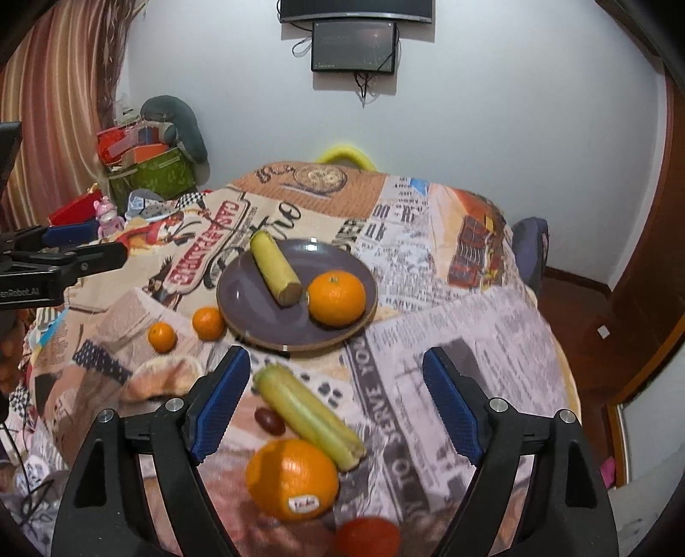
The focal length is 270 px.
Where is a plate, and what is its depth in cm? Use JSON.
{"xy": [248, 306], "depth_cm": 29.7}
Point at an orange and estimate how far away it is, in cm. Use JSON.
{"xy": [291, 480], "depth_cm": 13.4}
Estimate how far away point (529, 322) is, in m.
0.296
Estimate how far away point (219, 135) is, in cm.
130.1
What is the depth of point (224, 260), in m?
0.362
